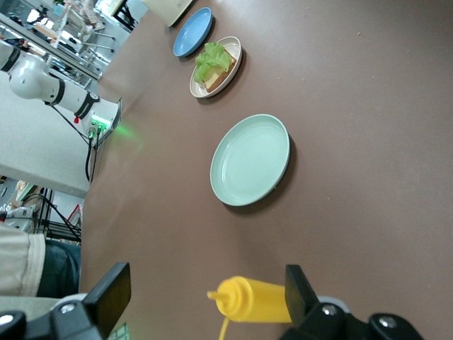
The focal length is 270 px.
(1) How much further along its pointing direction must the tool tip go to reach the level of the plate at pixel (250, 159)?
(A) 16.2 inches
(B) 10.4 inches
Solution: A
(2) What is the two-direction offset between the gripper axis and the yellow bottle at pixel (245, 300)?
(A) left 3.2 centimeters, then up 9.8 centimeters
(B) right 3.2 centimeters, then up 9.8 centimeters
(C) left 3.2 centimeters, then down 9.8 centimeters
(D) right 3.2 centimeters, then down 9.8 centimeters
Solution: D
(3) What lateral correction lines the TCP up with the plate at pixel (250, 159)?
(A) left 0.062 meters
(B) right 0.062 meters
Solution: B
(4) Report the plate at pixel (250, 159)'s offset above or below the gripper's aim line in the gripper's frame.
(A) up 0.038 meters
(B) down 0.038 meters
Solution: A
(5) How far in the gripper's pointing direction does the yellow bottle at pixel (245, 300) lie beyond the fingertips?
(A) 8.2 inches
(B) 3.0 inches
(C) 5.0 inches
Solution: C
